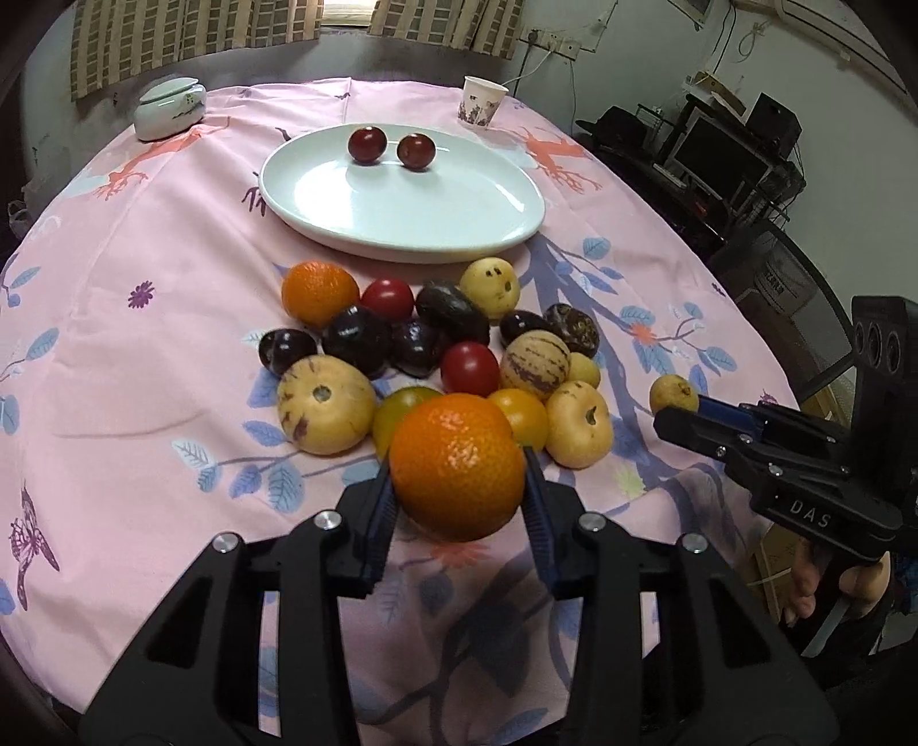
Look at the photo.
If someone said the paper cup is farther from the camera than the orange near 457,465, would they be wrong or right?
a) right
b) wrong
a)
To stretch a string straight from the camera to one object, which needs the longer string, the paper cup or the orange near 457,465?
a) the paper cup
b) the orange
a)
